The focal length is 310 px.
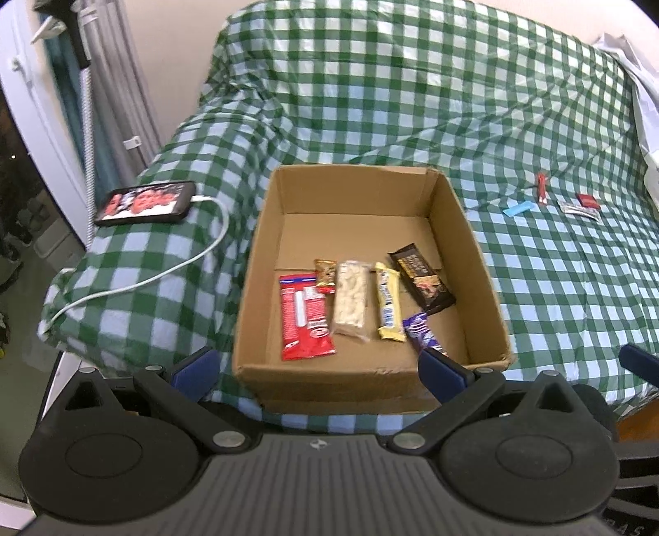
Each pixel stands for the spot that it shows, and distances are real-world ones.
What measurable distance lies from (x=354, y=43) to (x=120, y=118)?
24.83 inches

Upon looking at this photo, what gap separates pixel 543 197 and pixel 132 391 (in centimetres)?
80.3

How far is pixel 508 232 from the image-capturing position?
1.723 feet

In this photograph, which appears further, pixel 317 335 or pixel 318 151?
pixel 318 151

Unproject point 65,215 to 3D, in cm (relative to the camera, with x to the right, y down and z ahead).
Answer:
(-88.2, -20.8, 76.6)

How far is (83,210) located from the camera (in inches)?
32.48

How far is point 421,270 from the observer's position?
42.3 centimetres

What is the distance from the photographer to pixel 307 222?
0.516m

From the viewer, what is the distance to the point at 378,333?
378mm

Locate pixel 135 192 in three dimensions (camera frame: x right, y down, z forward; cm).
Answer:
(-26.9, -12.0, 37.4)

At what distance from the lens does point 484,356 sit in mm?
308

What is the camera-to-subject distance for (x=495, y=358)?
0.280 m

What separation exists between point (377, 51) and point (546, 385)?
71.5cm

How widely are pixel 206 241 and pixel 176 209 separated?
61mm

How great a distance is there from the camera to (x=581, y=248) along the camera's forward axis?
48.3 centimetres

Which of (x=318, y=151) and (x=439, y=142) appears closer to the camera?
(x=439, y=142)

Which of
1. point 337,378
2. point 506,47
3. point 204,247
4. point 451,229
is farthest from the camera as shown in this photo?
point 506,47
